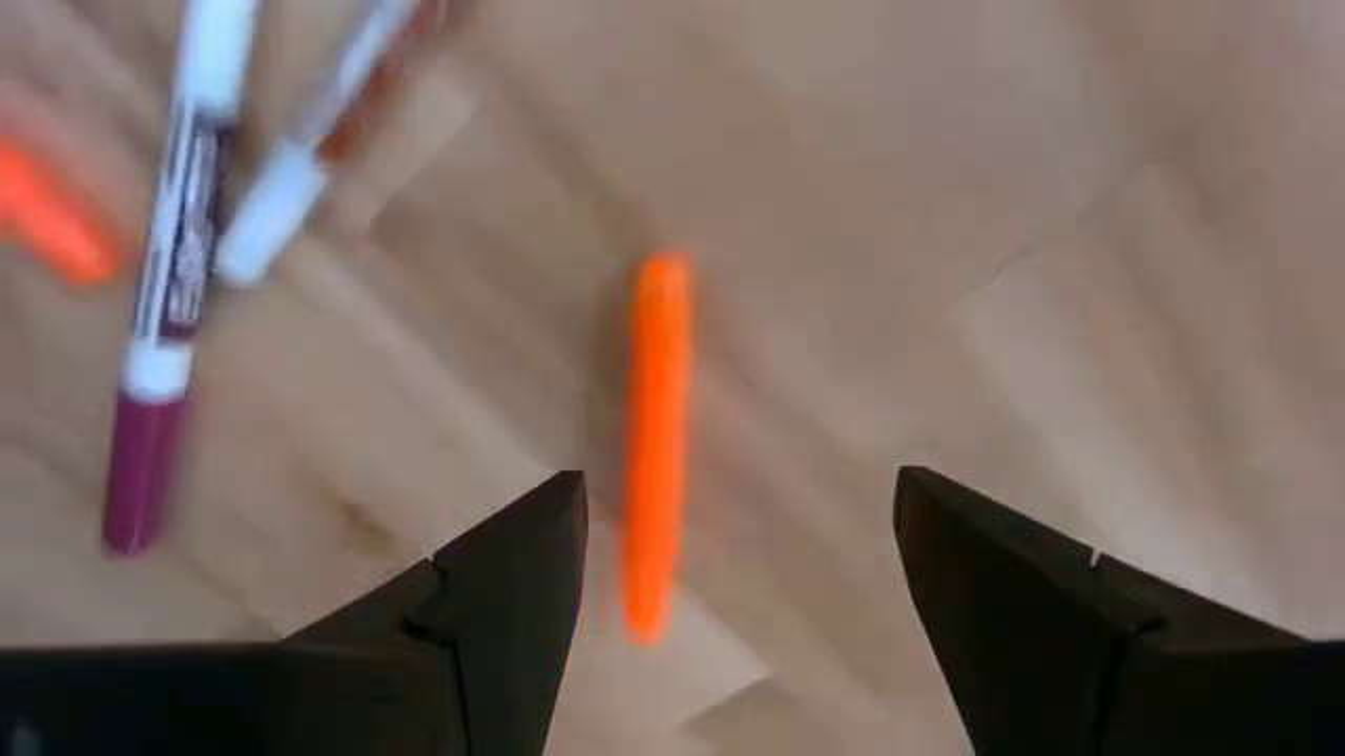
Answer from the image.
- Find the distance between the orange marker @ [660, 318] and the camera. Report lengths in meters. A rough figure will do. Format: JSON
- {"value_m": 0.14}
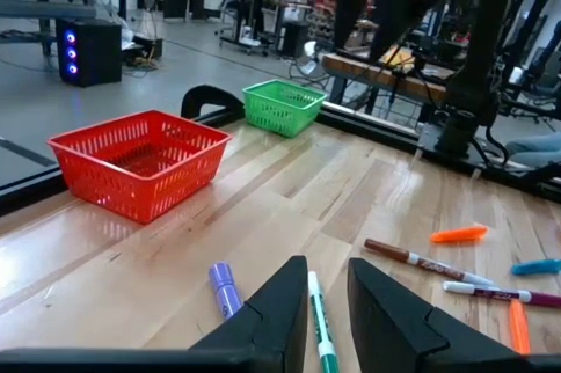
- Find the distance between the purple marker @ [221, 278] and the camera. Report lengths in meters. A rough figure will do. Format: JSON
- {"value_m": 0.29}
